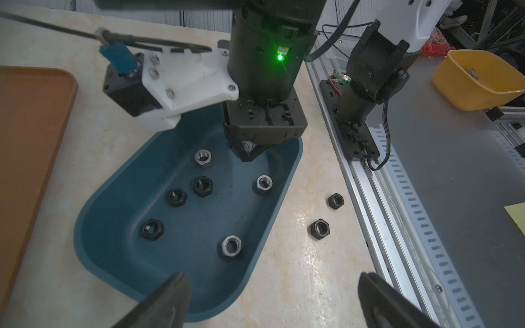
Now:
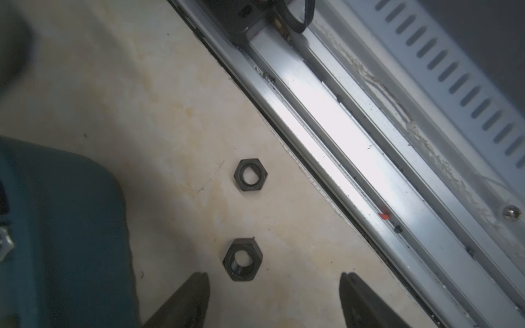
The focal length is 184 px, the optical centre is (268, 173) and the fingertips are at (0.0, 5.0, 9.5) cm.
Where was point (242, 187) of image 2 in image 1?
[329, 203]
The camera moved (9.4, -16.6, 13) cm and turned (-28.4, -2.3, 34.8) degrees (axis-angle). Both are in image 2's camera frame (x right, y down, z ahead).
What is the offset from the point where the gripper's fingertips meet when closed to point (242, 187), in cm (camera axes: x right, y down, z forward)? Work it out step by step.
In image 1: (329, 203)
Lens distortion: small
Without the rotation = (329, 203) rotated by (28.4, 2.3, -34.8) degrees = (321, 66)
Parallax in y = 66 − 187 = -121 px
Pixels from centre = 66 − 173 = -107 px
Depth = (focal length × move down − pixels from centre × move ahead) ÷ parallax = (184 × (-16.6) − (-107) × 13) ÷ (-121) = (-3054.4 − (-1391)) ÷ (-121) = -1663.4 ÷ (-121) = 13.7 cm
Right of the camera = (x − centre x) × depth ÷ focal length = (242 − 268) × 13.7 ÷ 184 = -1.9 cm
Down from the camera = (y − centre y) × depth ÷ focal length = (187 − 173) × 13.7 ÷ 184 = 1.0 cm
From the fingertips = (right, down, depth) − fingertips = (-1.9, 1.0, 13.7) − (0.0, 5.0, 9.5) = (-1.9, -4.0, 4.2) cm
Would closing now pinch that exact spot? no
